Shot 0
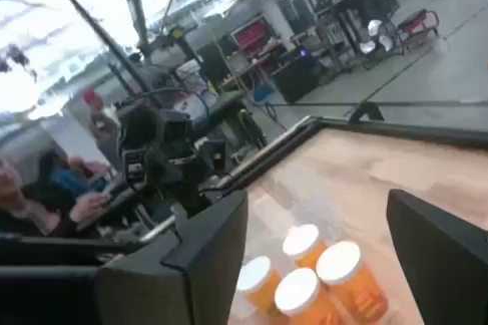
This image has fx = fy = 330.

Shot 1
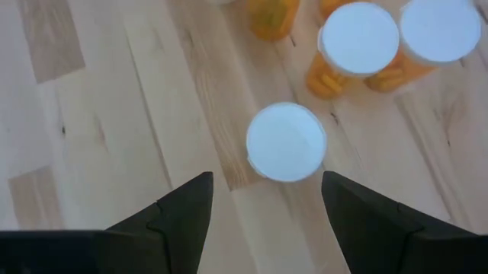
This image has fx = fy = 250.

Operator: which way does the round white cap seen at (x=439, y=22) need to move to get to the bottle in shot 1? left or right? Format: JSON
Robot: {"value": "left"}
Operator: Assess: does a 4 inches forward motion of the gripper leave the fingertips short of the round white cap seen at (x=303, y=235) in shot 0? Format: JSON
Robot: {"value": true}
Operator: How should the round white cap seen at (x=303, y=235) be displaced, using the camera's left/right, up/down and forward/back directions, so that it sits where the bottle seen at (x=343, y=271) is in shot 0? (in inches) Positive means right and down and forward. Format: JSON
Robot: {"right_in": 1.2, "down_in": 0.4, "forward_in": -2.9}
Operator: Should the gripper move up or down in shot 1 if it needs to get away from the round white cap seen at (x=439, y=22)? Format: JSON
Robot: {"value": "down"}
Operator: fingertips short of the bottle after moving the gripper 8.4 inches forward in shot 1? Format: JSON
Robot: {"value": false}
